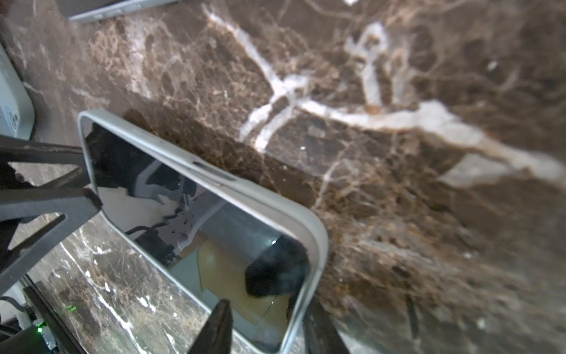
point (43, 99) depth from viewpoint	17 centimetres
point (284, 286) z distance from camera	9 centimetres
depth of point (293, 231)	8 centimetres
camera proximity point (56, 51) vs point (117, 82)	point (117, 82)
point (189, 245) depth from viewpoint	11 centimetres
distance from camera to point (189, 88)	10 centimetres
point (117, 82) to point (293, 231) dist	13 centimetres
